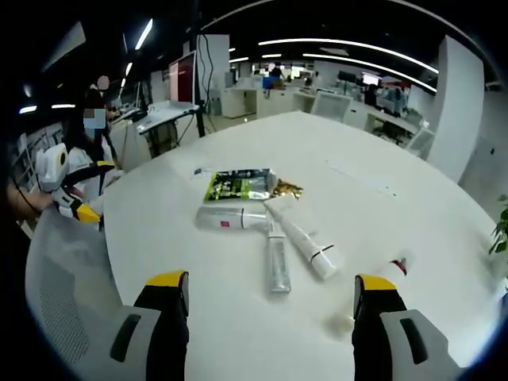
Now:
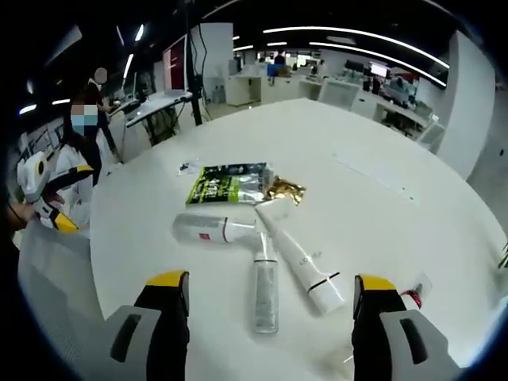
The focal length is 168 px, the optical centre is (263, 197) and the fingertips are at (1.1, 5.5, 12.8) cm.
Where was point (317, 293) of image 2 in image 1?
[317, 261]
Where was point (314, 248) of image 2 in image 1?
[313, 228]
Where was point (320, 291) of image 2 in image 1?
[319, 260]
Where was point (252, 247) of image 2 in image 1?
[264, 231]
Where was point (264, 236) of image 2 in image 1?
[273, 222]
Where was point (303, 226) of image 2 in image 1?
[302, 215]
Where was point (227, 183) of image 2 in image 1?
[238, 184]
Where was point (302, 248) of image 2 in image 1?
[303, 229]
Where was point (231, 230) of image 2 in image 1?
[247, 218]
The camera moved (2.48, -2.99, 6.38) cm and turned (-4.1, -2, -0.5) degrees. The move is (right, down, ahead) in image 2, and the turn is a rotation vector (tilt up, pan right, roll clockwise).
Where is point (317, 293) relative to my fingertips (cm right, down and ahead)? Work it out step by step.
In image 1: (317, 261)
Lens distortion: too large to triangulate
Depth by eye ≈ 15.1 cm
Right of the camera ≈ 5.7 cm
Down from the camera ≈ 10.2 cm
Offset = (right, down, depth) - fingertips = (5.7, 10.2, 15.1) - (1.1, 5.5, 12.8) = (4.6, 4.7, 2.3) cm
Between the fingers? no
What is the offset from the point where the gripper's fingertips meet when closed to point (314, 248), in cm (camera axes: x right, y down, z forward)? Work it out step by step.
In image 1: (313, 228)
Lens distortion: small
With the camera's turn undone = (313, 228) rotated by (4.1, 2, 0.5) degrees = (319, 216)
Parallax in y = 216 - 248 = -32 px
Pixels from centre = 216 - 197 = 19 px
Depth = (focal length * move down - pixels from centre * move ahead) / parallax = (168 * (-2.99) - 19 * 6.38) / (-32) = (-502.32 - 121.22) / (-32) = -623.54 / (-32) = 19.5 cm
Right of the camera ≈ 6.4 cm
Down from the camera ≈ 6.3 cm
Offset = (right, down, depth) - fingertips = (6.4, 6.3, 19.5) - (1.1, 5.5, 12.8) = (5.3, 0.8, 6.7) cm
Between the fingers? no
